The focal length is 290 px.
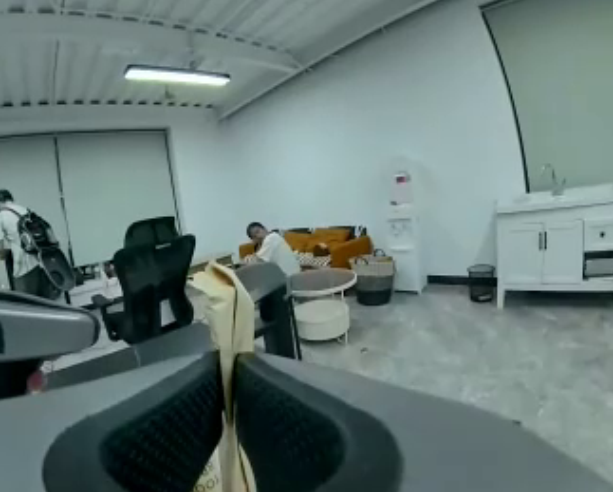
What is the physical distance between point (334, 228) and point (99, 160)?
3.57m

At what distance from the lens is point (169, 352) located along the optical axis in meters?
0.69

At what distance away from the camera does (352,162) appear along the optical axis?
3.62m

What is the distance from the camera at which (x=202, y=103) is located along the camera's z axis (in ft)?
14.38

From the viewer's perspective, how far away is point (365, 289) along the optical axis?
2.99 meters

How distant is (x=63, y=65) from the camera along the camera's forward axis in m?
2.04

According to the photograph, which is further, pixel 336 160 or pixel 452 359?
pixel 336 160

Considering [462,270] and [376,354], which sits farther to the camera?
[462,270]

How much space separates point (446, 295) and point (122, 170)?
454.8 centimetres

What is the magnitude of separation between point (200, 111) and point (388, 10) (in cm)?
338.8

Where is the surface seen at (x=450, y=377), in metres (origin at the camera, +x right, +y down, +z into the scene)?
(0.898, 0.789, 1.709)

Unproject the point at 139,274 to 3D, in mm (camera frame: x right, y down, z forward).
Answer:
(-938, 184, 1462)

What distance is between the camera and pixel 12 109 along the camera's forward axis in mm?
2283

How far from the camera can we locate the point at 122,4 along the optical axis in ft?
5.29

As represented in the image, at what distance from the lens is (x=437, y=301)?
111.64 inches

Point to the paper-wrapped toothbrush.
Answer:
[226,453]

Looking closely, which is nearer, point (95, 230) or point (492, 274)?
point (492, 274)

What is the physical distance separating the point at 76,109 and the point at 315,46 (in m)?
3.50
